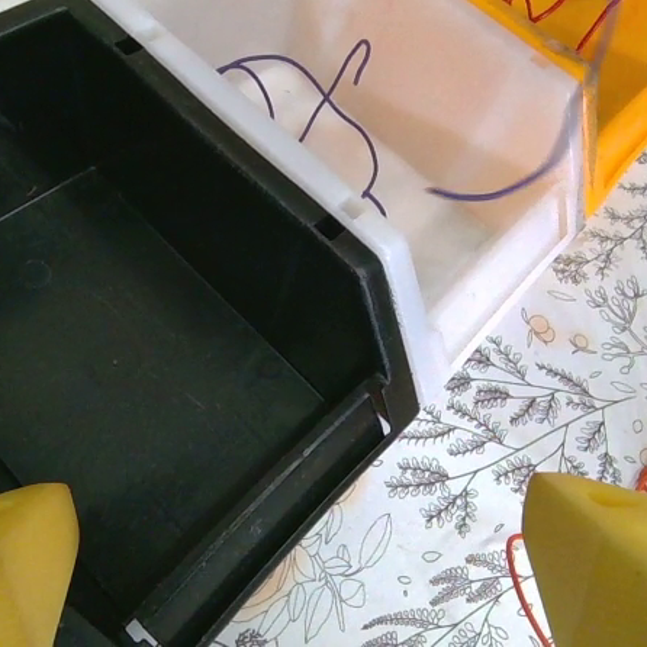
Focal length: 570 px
Between the orange bin at (637, 99) and the black bin at (80, 292), the end effector is closest to the black bin.
The hand-frame displacement from the fingertips to the white bin at (457, 106) is 2.8 in to the right, 1.6 in up and 7.3 in forward.
